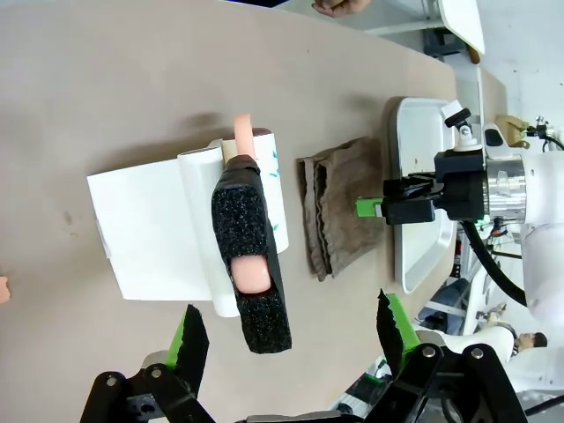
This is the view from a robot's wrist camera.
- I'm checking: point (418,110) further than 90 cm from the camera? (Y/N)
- N
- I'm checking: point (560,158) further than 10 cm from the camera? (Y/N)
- Y
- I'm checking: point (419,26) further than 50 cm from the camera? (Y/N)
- Y
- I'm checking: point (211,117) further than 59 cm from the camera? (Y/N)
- N
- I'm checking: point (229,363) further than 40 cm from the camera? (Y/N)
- N
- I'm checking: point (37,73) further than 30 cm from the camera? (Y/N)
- N
